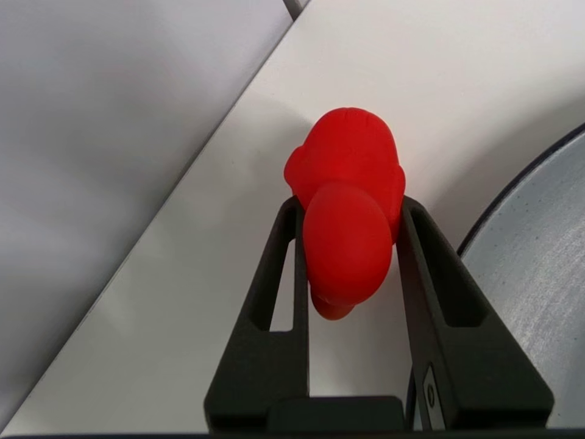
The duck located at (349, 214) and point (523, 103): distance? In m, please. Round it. 0.09 m.
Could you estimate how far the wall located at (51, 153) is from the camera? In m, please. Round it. 0.14 m.
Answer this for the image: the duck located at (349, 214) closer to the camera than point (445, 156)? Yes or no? Yes.
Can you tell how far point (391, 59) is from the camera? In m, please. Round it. 0.16 m.
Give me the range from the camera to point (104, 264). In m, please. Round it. 0.19 m.
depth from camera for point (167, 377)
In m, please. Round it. 0.17 m.
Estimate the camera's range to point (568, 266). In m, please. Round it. 0.12 m.
